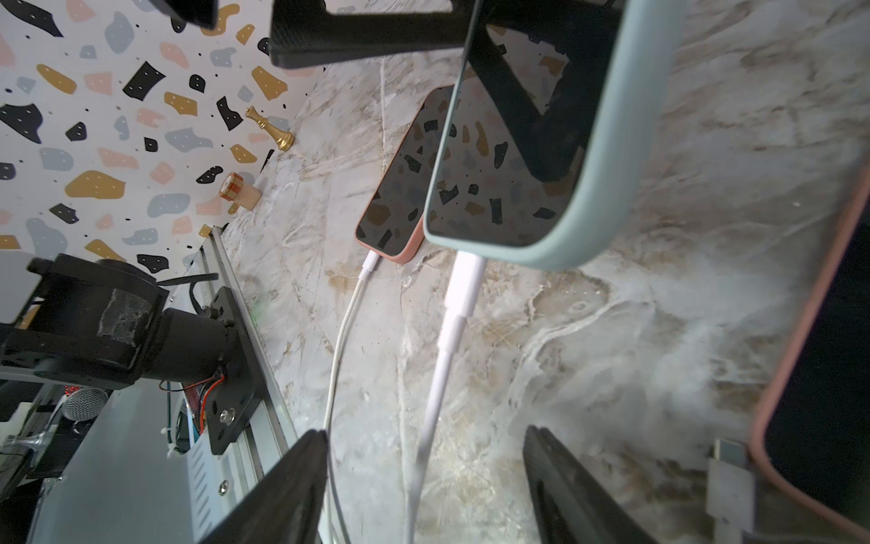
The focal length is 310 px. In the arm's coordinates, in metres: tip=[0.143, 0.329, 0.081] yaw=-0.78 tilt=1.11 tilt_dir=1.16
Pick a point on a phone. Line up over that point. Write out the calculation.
Phone: pixel (391, 227)
Spot straight below the gripper: (513, 451)
Gap right in the image ≈ -0.073 m
Gap up in the image ≈ 0.141 m
Image right, in the arm's axes = (cos(yaw), sin(yaw)) = (cos(-0.78), sin(-0.78)) = (0.711, -0.703)
Image up, in the arm's axes = (-sin(yaw), cos(yaw)) = (0.703, 0.711)
Move = gap right × image right + gap up × image up = -0.073 × (0.711, -0.703) + 0.141 × (0.703, 0.711) = (0.047, 0.152) m
New position = tip + move = (0.143, 0.329) + (0.047, 0.152) = (0.190, 0.481) m
Distance to move = √(0.047² + 0.152²) = 0.159 m
Lined up before moving (within 0.02 m)? 0.159 ≥ 0.02, so no
